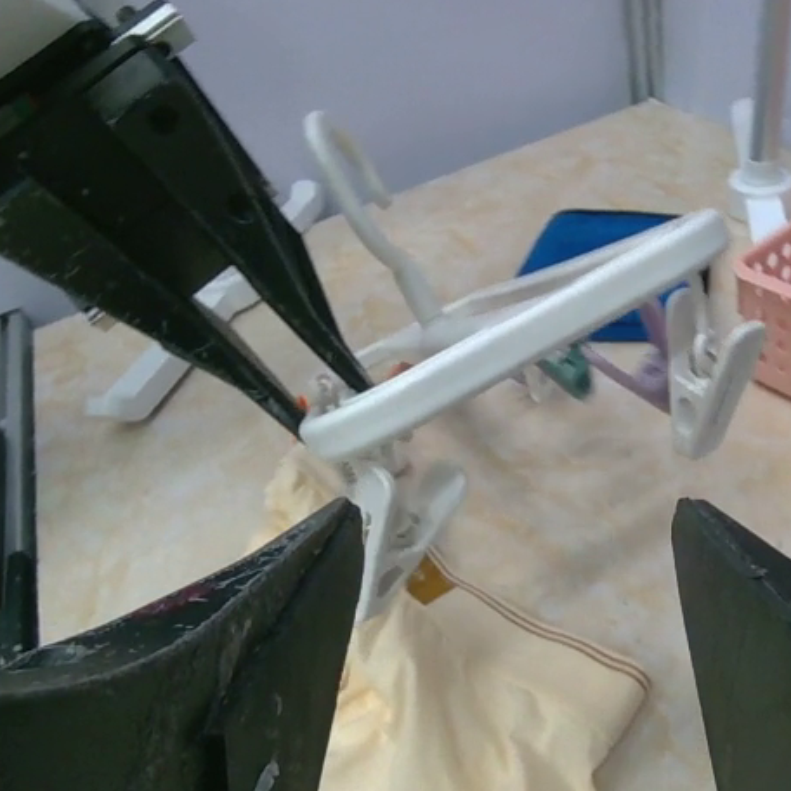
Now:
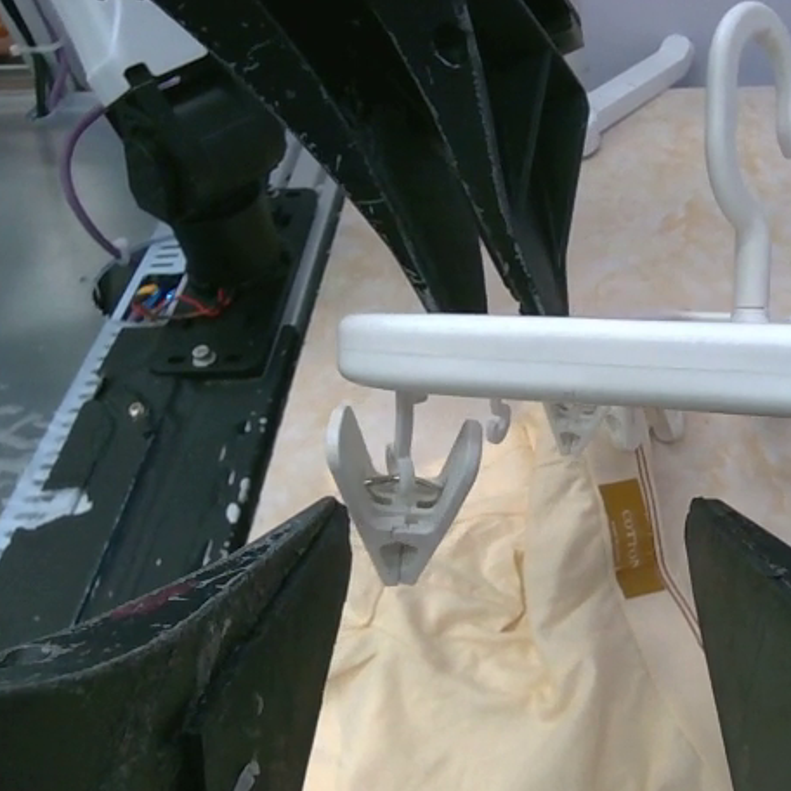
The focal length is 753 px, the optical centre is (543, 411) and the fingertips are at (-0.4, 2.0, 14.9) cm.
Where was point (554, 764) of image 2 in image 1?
[416, 768]
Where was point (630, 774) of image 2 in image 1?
[484, 737]
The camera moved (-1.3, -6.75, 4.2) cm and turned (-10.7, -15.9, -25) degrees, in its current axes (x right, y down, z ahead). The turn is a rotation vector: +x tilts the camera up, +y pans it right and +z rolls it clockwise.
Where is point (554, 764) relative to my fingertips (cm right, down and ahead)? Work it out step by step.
Match in image 1: (416, 768)
Lens distortion: small
Without the rotation = (416, 768) rotated by (10.7, 15.9, 25) degrees = (524, 569)
Shift in y = 569 - 764 = -195 px
Pixels from centre = 569 - 411 = 158 px
Depth = (focal length * move down - pixels from centre * move ahead) / shift = (753 * (-6.75) - 158 * 4.2) / (-195) = (-5082.75 - 663.6) / (-195) = -5746.35 / (-195) = 29.5 cm
Right of the camera = (x - centre x) * depth / focal length = (554 - 543) * 29.5 / 753 = 0.4 cm
Down from the camera = (y - centre y) * depth / focal length = (764 - 411) * 29.5 / 753 = 13.8 cm
Offset = (right, down, depth) - fingertips = (0.4, 13.8, 29.5) - (-0.4, 2.0, 14.9) = (0.8, 11.8, 14.6) cm
Between the fingers? no
